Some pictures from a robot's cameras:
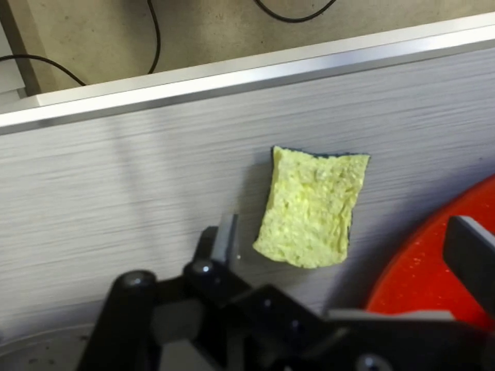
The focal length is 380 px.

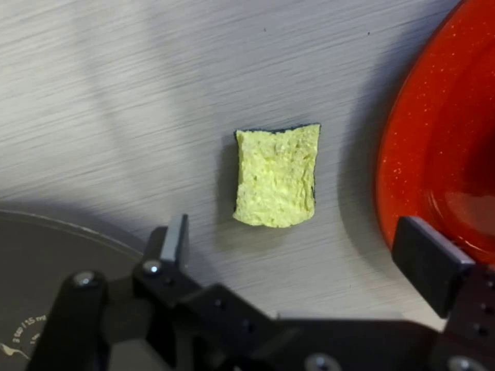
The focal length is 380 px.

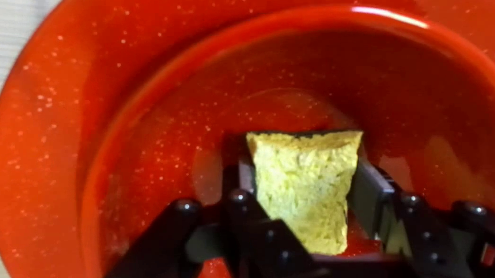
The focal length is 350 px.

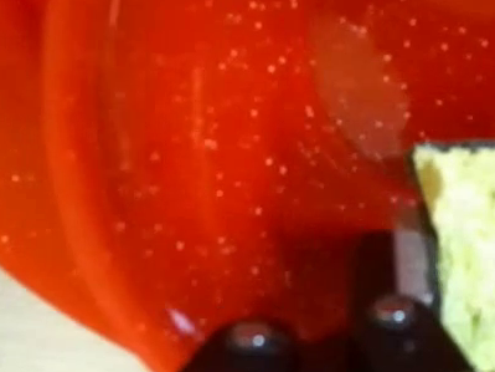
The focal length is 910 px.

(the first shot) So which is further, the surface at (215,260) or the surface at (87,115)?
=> The surface at (87,115) is deeper.
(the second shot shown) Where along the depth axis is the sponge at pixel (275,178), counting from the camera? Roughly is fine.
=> The camera is 243 mm from the sponge at pixel (275,178).
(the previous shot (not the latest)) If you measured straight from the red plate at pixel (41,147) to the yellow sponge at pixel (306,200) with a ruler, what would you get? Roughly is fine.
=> Roughly 123 mm.
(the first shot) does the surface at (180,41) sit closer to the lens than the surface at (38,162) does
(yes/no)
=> no
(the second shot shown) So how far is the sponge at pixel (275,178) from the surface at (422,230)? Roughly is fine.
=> Straight line: 110 mm.
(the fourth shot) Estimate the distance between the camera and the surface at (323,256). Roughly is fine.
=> 179 mm.
